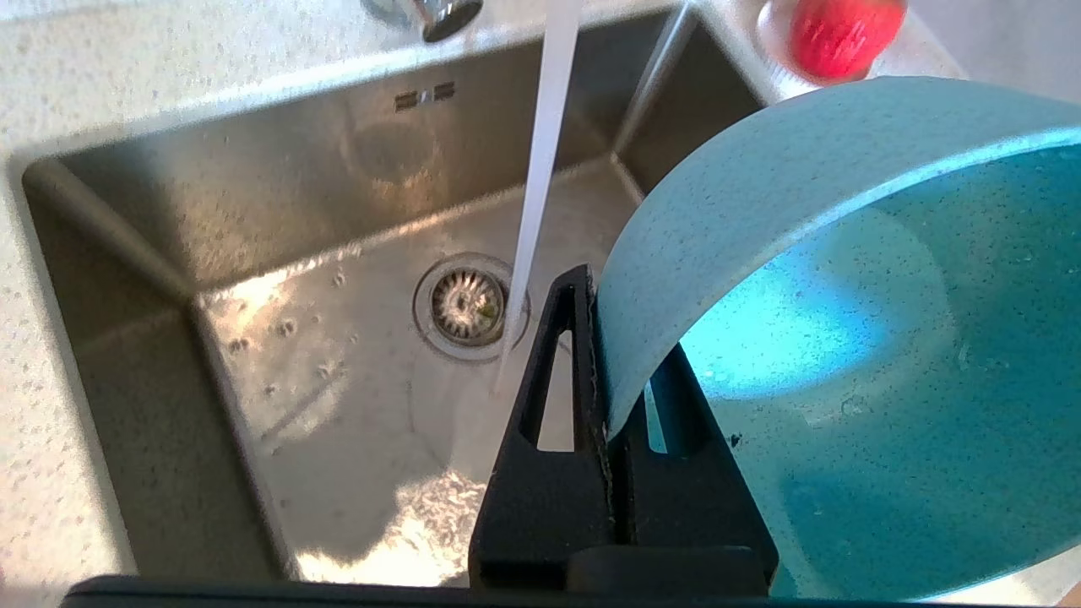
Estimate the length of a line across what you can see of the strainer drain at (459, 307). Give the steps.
Real size ≈ 10.5 cm
Edges: (453, 356), (466, 253)
Size in pixels = √((466 - 453)² + (356 - 253)²) = 104 px
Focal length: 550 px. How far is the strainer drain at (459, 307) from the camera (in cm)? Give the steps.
Depth = focal length × real size / size in pixels = 550 × 10.5 / 104 = 55.5 cm
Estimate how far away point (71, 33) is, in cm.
32.9
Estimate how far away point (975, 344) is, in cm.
15.6
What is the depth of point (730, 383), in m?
0.177
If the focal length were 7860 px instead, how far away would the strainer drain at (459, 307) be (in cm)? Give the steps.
Depth = focal length × real size / size in pixels = 7860 × 10.5 / 104 = 793.6 cm
